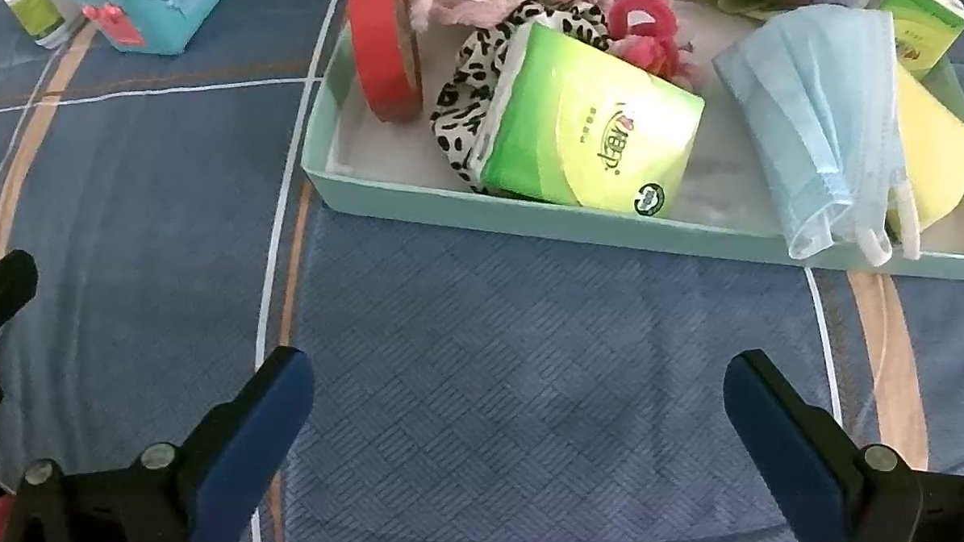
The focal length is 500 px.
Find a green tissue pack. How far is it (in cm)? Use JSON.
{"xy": [579, 127], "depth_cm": 13.6}
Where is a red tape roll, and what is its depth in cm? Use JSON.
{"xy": [386, 57], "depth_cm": 15.0}
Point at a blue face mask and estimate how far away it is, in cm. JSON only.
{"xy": [812, 79], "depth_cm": 14.4}
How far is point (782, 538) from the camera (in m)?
0.120
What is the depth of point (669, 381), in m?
0.149
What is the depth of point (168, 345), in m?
0.148
